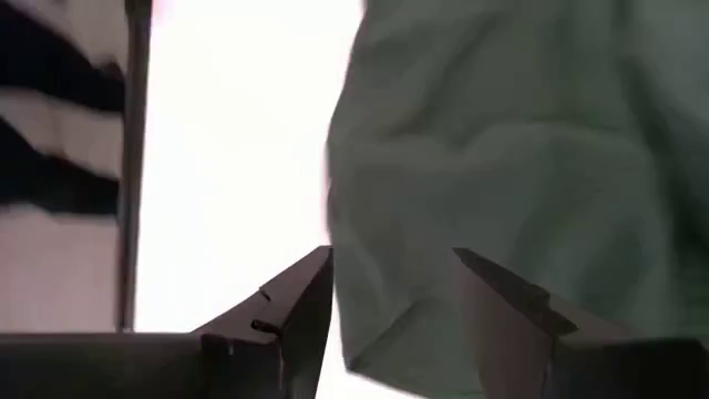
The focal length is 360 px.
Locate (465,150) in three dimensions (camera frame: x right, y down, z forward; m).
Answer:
(0.075, -0.035, 0.246)

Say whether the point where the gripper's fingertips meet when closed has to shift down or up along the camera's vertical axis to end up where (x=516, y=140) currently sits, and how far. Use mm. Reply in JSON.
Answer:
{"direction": "up", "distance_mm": 59}

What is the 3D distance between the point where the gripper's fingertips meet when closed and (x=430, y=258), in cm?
13.7

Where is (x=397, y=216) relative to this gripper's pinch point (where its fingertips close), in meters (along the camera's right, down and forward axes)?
(0.017, -0.008, 0.137)

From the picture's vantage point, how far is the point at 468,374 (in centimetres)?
22.8

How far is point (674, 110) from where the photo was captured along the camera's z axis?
0.226 meters

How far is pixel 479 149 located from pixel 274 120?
0.501ft

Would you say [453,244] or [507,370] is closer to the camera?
[507,370]

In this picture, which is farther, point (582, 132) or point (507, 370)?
point (582, 132)

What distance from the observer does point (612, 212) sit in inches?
8.93

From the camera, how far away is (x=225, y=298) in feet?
0.857

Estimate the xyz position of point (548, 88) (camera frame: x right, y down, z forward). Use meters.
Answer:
(0.134, -0.079, 0.248)

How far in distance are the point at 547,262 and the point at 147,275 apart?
0.937 ft

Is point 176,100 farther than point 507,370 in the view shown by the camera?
Yes

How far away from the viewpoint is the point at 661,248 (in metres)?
0.221

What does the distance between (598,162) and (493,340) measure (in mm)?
206

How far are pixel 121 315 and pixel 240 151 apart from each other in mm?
155

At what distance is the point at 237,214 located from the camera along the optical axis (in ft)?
0.883

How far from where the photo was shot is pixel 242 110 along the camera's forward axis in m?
0.281

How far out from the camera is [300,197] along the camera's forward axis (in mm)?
265

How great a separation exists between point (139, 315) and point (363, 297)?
17.3 cm

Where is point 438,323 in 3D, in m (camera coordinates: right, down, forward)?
(0.054, 0.080, 0.235)

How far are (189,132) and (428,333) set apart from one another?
0.234 metres

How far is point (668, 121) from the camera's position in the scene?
0.747ft

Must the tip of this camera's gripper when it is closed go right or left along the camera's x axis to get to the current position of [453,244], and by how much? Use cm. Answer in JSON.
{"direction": "right", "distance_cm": 5.4}
